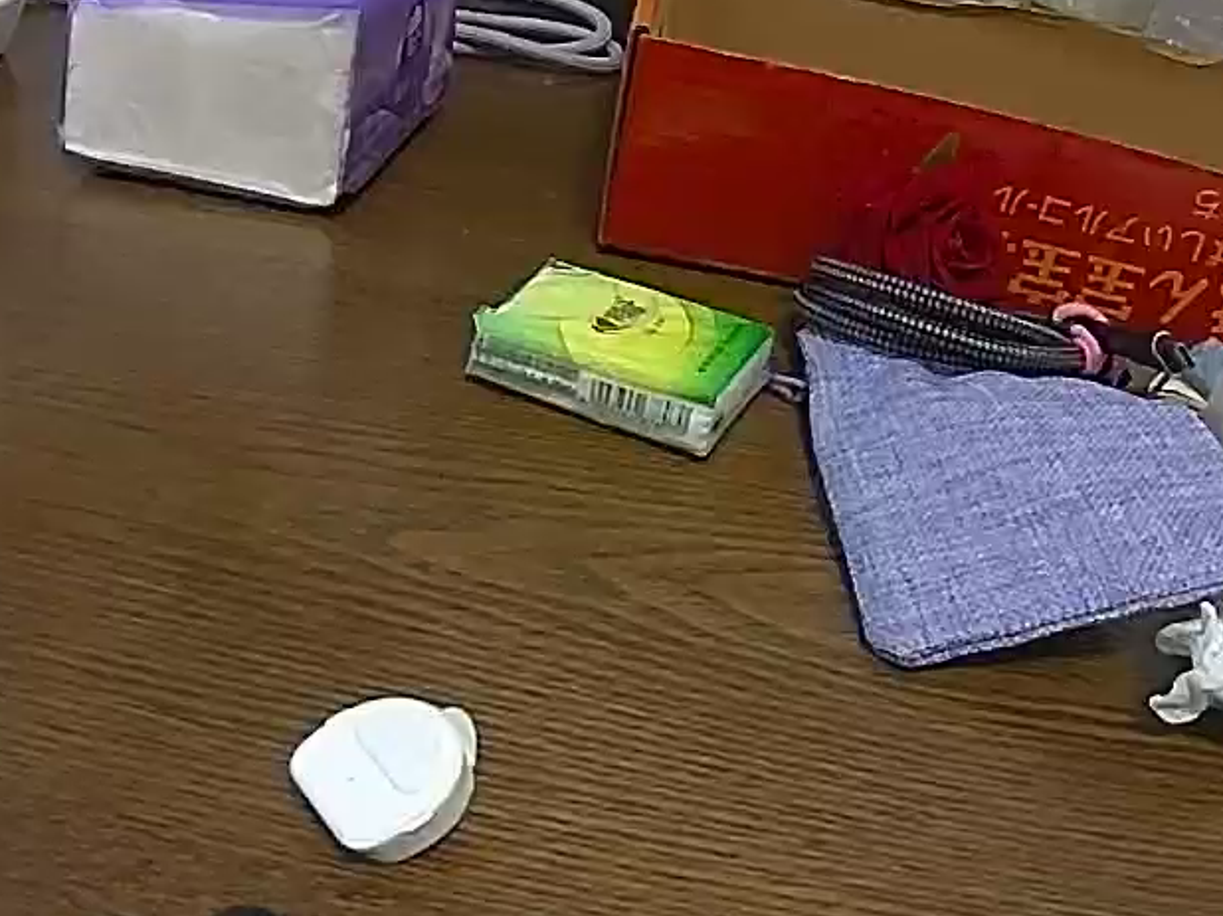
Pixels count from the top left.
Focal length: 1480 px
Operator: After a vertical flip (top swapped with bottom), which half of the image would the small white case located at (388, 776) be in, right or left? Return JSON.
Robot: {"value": "left"}
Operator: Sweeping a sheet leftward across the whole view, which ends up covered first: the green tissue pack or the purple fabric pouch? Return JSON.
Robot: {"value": "the purple fabric pouch"}
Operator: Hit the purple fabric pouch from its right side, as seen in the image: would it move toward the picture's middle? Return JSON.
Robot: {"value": "yes"}
